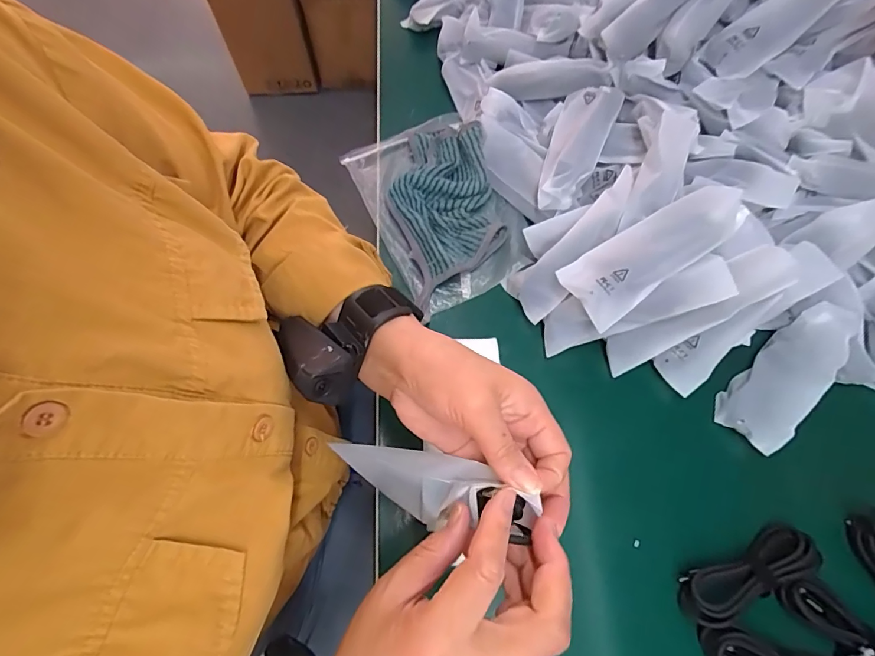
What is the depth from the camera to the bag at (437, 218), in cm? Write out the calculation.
Edge pixels: (404, 130), (487, 291)
Actual span across the view: about 18.5 cm
Span in the image = sqrt((487 - 404)^2 + (291 - 130)^2) = 181 px
Focal length: about 440 px
Distance from the camera = focal length * actual span / span in the image = 440 * 18.5 / 181 = 45.0 cm
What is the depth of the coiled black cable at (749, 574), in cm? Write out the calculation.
Edge pixels: (682, 610), (812, 539)
Actual span across the view: about 11.4 cm
Span in the image = sqrt((812 - 682)^2 + (610 - 539)^2) = 148 px
Distance from the camera = focal length * actual span / span in the image = 440 * 11.4 / 148 = 33.9 cm
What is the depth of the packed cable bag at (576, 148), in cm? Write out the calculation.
Edge pixels: (601, 86), (546, 210)
Actual span across the view: about 13.5 cm
Span in the image = sqrt((601 - 546)^2 + (210 - 86)^2) = 136 px
Distance from the camera = focal length * actual span / span in the image = 440 * 13.5 / 136 = 43.7 cm
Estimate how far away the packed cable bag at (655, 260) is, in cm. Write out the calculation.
Edge pixels: (583, 307), (738, 189)
Actual span across the view: about 16.4 cm
Span in the image = sqrt((738 - 583)^2 + (307 - 189)^2) = 195 px
Distance from the camera = focal length * actual span / span in the image = 440 * 16.4 / 195 = 37.0 cm
